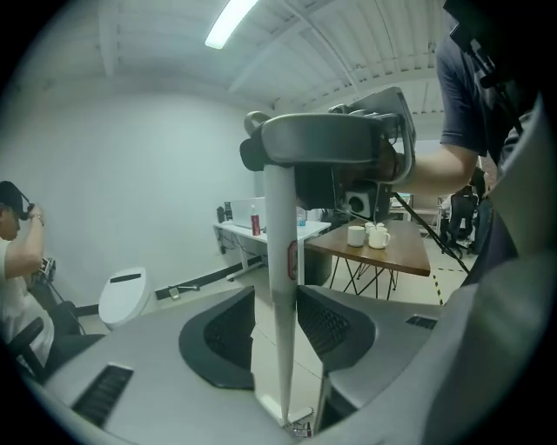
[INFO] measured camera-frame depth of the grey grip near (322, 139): 0.08 metres.
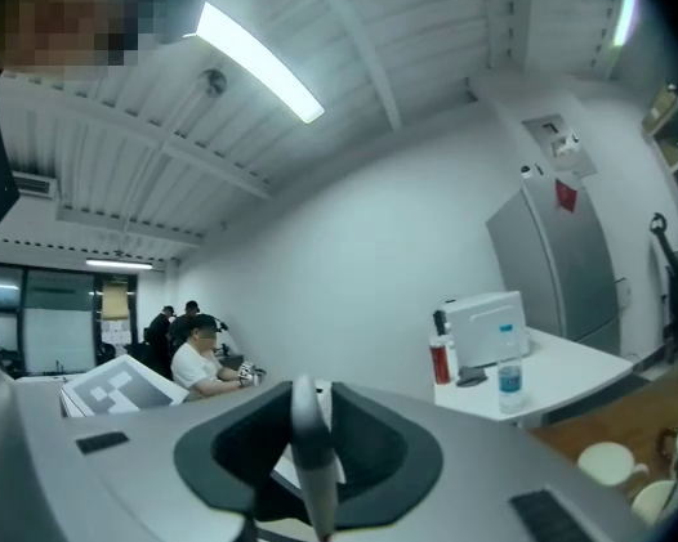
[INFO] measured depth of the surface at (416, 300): 1.54 metres.
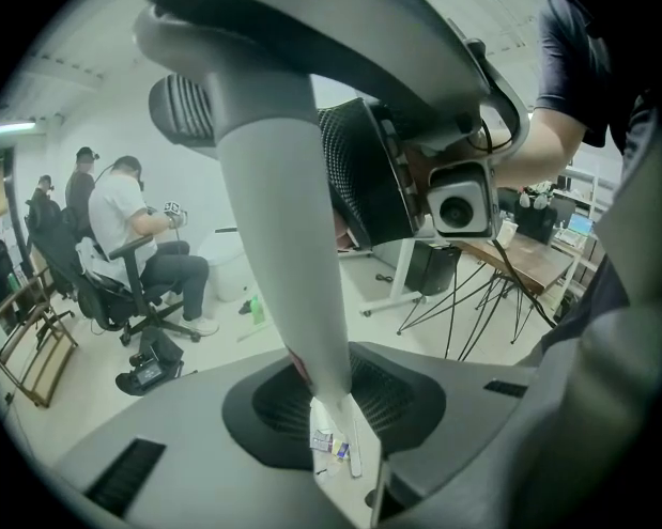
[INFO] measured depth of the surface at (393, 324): 1.08 metres.
